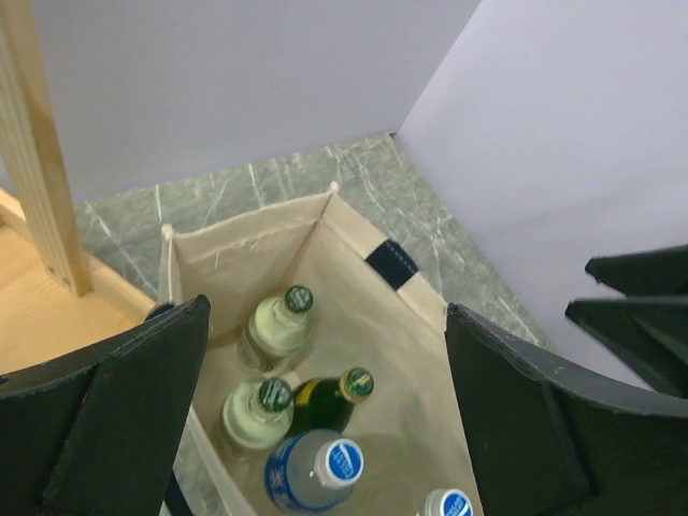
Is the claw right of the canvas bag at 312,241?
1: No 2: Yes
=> 2
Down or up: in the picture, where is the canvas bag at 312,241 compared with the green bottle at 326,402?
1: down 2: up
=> 2
